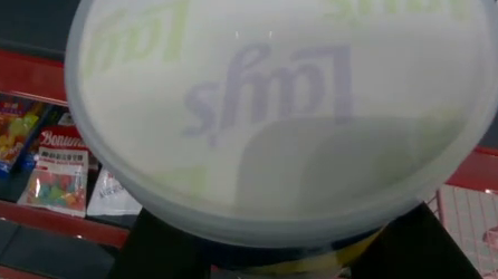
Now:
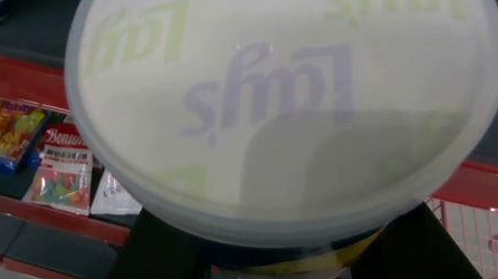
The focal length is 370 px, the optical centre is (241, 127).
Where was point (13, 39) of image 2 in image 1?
[11, 32]
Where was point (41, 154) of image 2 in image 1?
[36, 156]
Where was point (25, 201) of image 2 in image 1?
[20, 204]
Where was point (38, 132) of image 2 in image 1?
[32, 134]
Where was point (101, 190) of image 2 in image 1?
[97, 191]
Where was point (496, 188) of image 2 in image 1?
[492, 168]
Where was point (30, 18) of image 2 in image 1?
[28, 12]
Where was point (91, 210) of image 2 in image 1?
[87, 211]
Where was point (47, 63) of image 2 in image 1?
[46, 54]
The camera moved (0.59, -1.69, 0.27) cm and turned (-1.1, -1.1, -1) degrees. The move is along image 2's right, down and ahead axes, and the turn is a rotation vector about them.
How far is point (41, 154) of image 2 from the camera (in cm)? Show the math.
Same point in image 1: (36, 156)
Lens distortion: small
Without the rotation = (36, 156) rotated by (1.1, 1.1, 1) degrees = (45, 145)
Shift in y = 145 - 154 = -9 px, too small to triangulate
Estimated depth: about 69.9 cm
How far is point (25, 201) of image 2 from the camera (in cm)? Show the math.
Same point in image 1: (20, 204)
Lens distortion: small
Without the rotation = (20, 204) rotated by (1.1, 1.1, 1) degrees = (29, 192)
Shift in y = 192 - 201 = -9 px, too small to triangulate
Estimated depth: about 67.5 cm
